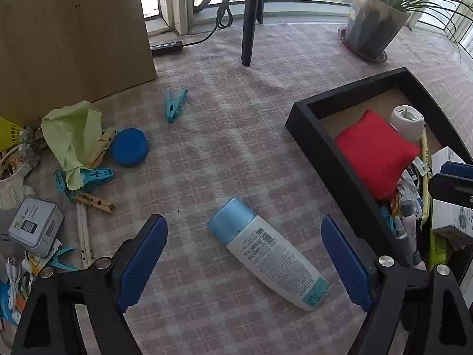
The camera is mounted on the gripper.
Question: If you index the photo as a matrix with rows counted from the top, does the light-blue cap @ x=232, y=220 sit in a later row than the blue lid?
Options: yes | no
Answer: yes

Question: Looking from the camera, where would a wedge on the blue lid stop it from drifting sideways into the light-blue cap @ x=232, y=220, right or left?
Options: right | left
Answer: right

Question: Which way should a wrist camera swing, left or right, to re-center its view from the blue lid to the light-blue cap @ x=232, y=220?
Options: right | left
Answer: right

Question: Trimming the image from the bottom edge upward, which of the blue lid or the light-blue cap @ x=232, y=220 stays visible longer?
Options: the light-blue cap | the blue lid
Answer: the blue lid

